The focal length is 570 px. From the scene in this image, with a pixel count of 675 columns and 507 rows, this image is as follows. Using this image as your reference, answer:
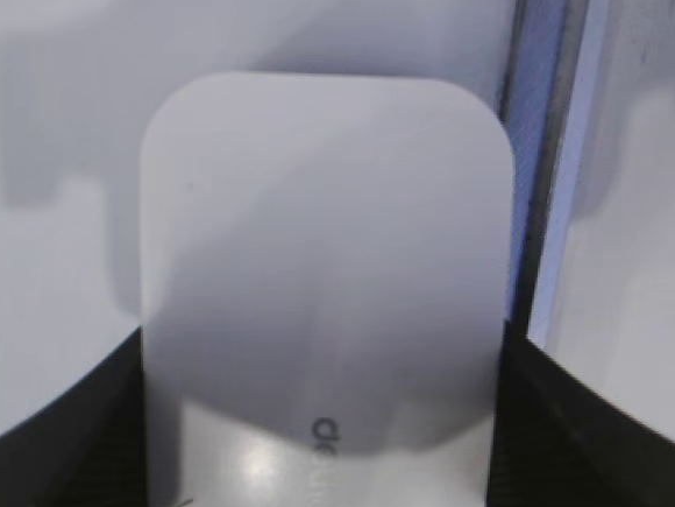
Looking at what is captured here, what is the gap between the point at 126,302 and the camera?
0.13m

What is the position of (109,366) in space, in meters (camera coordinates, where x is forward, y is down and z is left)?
(0.094, 0.018, 0.037)

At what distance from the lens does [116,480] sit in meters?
0.08

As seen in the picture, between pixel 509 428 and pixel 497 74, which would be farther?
pixel 497 74

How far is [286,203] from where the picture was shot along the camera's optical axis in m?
0.09

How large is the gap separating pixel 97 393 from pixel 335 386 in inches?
1.50

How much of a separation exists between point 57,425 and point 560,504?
68 millimetres

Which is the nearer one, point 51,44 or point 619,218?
point 51,44

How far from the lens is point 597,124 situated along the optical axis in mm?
136

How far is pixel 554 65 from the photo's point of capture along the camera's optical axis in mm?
121

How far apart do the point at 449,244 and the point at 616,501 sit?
45mm

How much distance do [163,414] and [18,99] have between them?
0.07 meters

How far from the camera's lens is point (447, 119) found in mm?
95

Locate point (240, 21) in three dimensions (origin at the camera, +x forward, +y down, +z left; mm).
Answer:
(115, -47, 20)

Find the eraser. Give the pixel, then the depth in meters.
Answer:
(324, 286), 0.096 meters

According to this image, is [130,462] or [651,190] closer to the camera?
[130,462]

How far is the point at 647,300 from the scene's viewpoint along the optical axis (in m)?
0.15

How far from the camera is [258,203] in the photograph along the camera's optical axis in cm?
9.3
